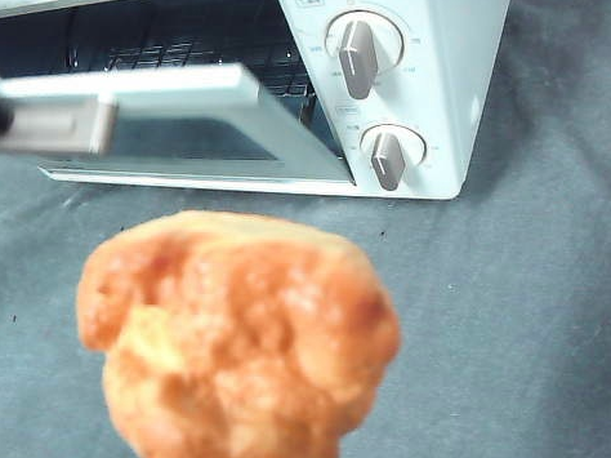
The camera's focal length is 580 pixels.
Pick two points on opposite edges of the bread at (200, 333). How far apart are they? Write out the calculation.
Physical size ≈ 4.9 cm
Edges: (83, 271), (363, 419)
Size in the image = √((363 - 83)² + (419 - 271)²) = 317 px
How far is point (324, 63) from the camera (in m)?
0.29
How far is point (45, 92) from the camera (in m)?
0.31
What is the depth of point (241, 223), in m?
0.10
